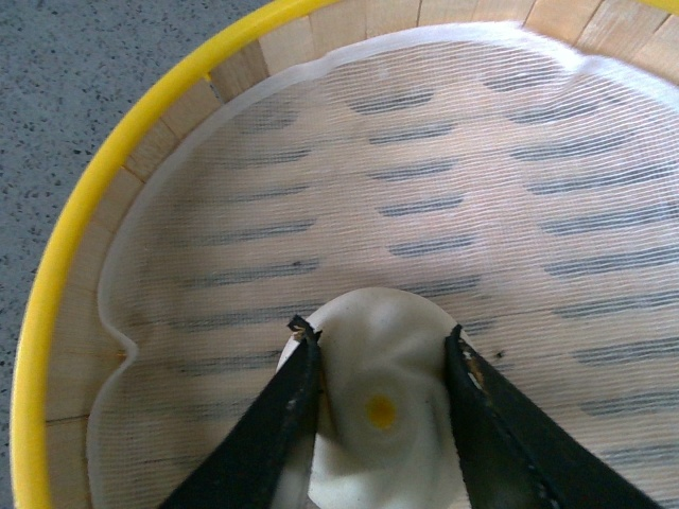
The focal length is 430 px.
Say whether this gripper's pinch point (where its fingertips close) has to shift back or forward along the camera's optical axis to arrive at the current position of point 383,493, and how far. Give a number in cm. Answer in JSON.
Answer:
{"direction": "back", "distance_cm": 1.9}

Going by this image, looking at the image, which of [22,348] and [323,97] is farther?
[323,97]

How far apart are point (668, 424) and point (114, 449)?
5.98 inches

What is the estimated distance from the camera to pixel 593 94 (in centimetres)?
13.5

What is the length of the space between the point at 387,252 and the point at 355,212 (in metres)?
0.017

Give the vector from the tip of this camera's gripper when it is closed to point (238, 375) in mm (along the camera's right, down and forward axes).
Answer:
(-39, 13, 26)

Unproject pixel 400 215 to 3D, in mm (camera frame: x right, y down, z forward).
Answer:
(20, -15, 138)

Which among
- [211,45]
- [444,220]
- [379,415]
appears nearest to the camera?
[379,415]

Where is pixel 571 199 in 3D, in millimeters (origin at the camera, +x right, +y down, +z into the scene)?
(75, -20, 135)

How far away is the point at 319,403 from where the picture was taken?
0.288ft

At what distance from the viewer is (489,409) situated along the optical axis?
0.235 feet

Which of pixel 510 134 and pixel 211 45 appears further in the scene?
pixel 510 134

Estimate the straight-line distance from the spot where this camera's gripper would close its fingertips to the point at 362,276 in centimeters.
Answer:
3.7

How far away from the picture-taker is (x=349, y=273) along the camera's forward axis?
0.135 metres

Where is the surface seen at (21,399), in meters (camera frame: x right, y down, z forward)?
(-0.069, 0.030, 0.091)

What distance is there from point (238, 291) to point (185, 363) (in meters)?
0.027

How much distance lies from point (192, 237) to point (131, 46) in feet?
0.398

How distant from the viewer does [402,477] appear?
0.273 feet

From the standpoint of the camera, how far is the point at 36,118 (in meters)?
0.187

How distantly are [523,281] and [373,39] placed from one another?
8.9 centimetres

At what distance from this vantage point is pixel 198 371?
0.417ft

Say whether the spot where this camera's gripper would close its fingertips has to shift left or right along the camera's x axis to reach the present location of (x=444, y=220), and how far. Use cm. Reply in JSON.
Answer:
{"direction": "right", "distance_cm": 2.5}

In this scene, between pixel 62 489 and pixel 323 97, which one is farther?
pixel 323 97

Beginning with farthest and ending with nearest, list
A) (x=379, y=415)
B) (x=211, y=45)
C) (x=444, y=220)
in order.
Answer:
(x=444, y=220)
(x=211, y=45)
(x=379, y=415)

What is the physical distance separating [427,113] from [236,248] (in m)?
0.078

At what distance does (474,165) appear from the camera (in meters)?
0.140

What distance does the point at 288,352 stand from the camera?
0.103m
